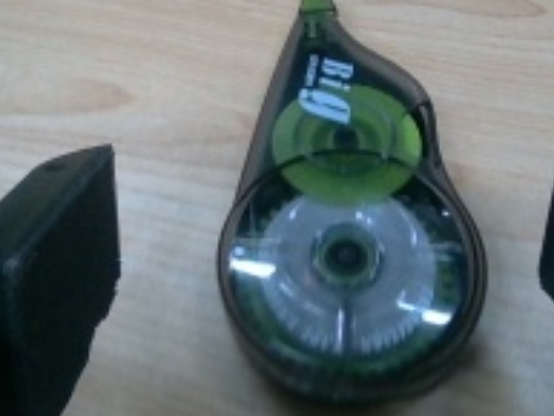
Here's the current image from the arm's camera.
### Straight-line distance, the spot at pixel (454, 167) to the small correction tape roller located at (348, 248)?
40 mm

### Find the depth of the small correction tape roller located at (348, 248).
116 mm

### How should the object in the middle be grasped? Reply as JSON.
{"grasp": "close the jaws on both sides of the wide rounded body", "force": "gentle", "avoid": "the narrow tip"}

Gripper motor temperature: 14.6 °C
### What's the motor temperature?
14.6 °C

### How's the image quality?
The image is soft and low-resolution, with dim, cool lighting and some bright reflections.

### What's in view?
A correction tape dispenser on a light wood-grain surface, with dark gripper jaws at the left and right edges.

